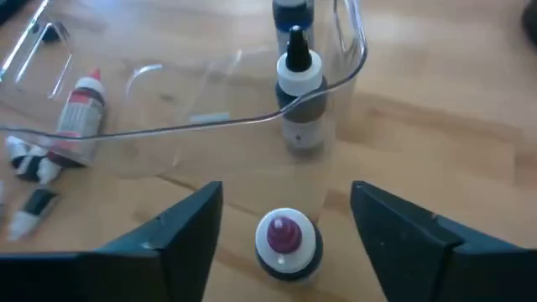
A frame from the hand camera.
What move, in cm along the camera axes (x right, y down, z forward), would bring the gripper's fingertips exactly to the blue-tipped bottle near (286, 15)? (0.5, -12.7, 11.0)
